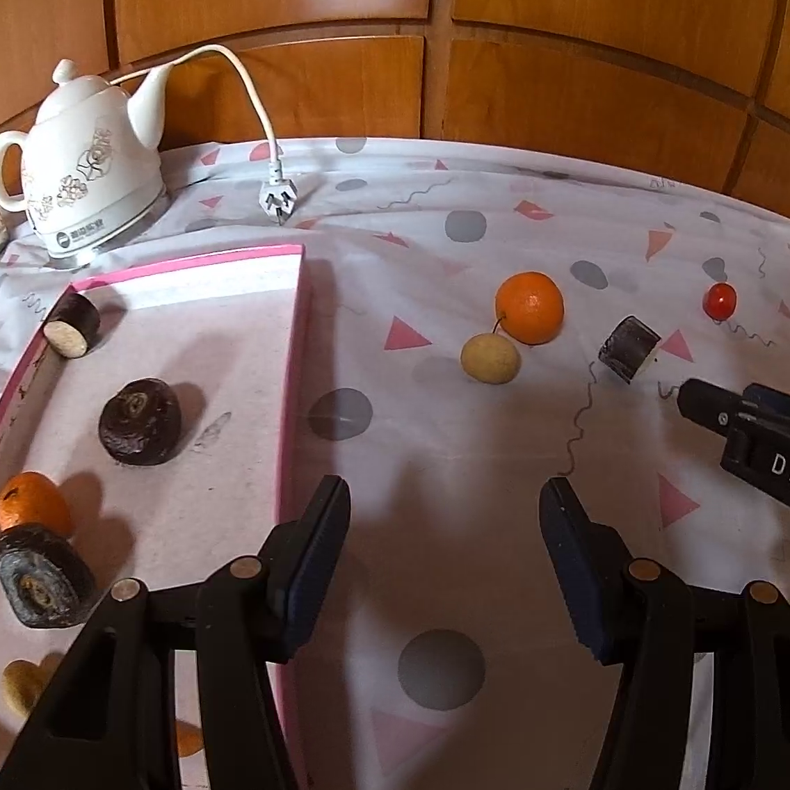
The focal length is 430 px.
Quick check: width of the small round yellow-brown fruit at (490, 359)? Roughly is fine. 31 millimeters
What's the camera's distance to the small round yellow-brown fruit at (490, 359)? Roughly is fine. 212 millimeters
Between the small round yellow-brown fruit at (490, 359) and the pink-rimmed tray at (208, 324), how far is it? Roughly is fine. 168 millimeters
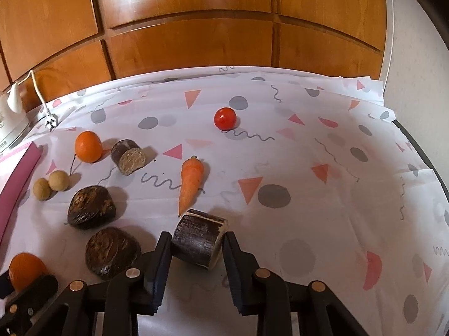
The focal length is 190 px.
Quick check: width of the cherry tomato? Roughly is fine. 29 millimeters
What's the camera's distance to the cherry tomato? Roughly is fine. 228 millimeters
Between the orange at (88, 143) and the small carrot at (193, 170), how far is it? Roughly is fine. 135 millimeters
